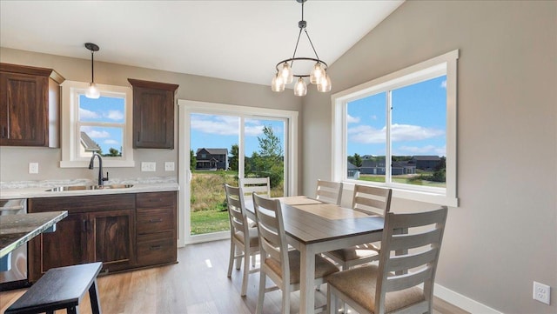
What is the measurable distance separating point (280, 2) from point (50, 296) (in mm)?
2756

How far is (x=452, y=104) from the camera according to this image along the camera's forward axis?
2.29 m

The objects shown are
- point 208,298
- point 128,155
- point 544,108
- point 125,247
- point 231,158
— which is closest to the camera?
point 544,108

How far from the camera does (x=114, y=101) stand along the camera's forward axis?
132 inches

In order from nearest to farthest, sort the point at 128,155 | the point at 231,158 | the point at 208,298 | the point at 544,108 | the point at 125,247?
the point at 544,108 → the point at 208,298 → the point at 125,247 → the point at 128,155 → the point at 231,158

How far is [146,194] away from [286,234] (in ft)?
6.37

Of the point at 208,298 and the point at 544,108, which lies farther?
the point at 208,298

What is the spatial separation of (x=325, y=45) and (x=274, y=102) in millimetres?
1250

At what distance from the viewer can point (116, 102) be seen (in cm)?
336

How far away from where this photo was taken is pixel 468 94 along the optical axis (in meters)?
2.18

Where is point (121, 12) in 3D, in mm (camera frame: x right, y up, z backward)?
(-1512, 1391, -2529)

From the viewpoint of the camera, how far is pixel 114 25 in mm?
2674

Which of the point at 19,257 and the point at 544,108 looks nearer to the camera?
the point at 544,108

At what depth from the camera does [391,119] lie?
3076mm

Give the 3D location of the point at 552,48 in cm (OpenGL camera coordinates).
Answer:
(179, 71, -171)

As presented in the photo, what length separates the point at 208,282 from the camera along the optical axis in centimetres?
260

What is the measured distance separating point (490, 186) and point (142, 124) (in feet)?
11.6

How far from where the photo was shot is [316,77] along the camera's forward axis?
2.13m

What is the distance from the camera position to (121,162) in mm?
3303

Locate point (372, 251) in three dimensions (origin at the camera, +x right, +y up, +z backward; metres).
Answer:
(0.79, -0.80, -2.21)

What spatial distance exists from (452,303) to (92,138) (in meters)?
4.20

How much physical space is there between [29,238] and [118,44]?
8.79 feet

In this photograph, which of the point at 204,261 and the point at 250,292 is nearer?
the point at 250,292
